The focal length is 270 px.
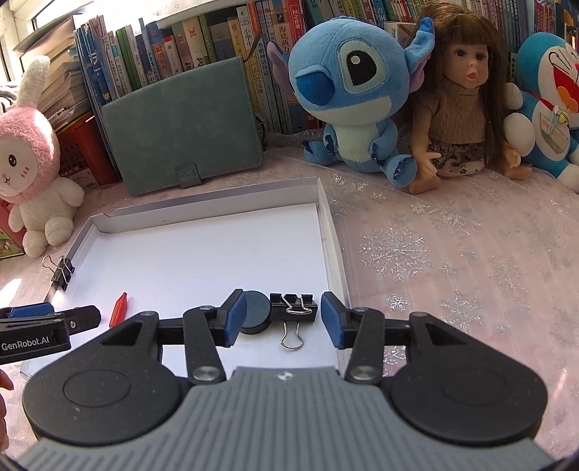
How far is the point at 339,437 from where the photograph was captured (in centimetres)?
3.7

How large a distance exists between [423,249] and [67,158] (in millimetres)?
558

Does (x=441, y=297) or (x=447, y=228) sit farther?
(x=447, y=228)

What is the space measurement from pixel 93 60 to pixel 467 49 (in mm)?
500

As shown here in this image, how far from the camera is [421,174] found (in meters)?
0.261

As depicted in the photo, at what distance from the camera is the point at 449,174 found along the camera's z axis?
0.287 metres

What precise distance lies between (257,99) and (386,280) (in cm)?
32.5

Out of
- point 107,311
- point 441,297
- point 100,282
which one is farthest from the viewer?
point 100,282

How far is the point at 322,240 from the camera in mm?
248

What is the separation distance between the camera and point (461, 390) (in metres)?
0.043

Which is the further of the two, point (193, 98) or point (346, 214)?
point (193, 98)

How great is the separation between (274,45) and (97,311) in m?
0.362

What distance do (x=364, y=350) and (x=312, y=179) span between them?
0.720 feet

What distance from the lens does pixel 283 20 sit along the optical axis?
295 millimetres

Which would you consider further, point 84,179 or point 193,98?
point 84,179

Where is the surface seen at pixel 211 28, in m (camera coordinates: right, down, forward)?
(-0.109, -0.297, 0.305)

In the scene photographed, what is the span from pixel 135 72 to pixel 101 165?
173mm

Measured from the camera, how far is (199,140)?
12.84 inches

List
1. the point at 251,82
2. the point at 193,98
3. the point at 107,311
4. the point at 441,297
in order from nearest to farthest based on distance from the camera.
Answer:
the point at 441,297 < the point at 107,311 < the point at 193,98 < the point at 251,82

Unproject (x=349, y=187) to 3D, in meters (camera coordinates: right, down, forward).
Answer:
(0.073, -0.049, 0.302)

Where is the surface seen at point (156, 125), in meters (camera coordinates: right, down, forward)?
(-0.171, -0.139, 0.311)

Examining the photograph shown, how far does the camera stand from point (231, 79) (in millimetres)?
288

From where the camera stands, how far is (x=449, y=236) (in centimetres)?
23.2
